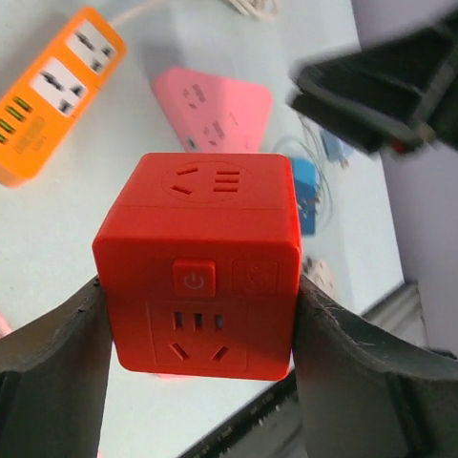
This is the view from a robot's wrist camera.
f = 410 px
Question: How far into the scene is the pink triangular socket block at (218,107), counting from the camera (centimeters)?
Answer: Roughly 42.3 cm from the viewpoint.

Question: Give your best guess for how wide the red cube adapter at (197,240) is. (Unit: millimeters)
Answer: 58 mm

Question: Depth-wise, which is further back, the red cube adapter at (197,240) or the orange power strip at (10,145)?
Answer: The orange power strip is the farther one.

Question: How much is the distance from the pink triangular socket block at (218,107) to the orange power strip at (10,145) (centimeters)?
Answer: About 21.3 cm.

